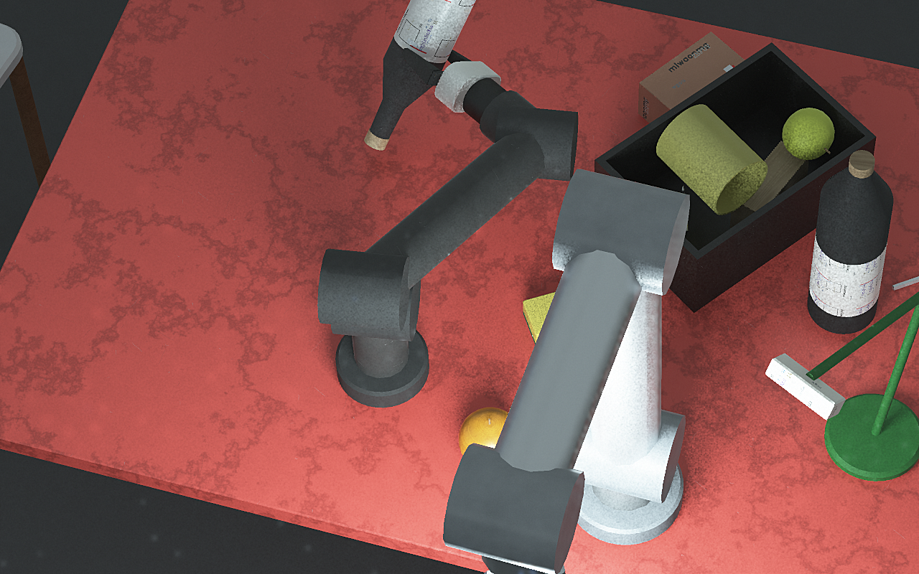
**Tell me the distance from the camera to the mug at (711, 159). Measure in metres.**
3.55 metres

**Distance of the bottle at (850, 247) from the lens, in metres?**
3.43 metres

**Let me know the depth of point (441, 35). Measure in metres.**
3.65 metres

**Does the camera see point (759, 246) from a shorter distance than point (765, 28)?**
yes

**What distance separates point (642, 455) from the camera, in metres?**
3.31 metres

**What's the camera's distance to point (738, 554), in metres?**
3.42 metres

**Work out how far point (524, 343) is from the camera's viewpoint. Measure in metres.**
3.60 metres

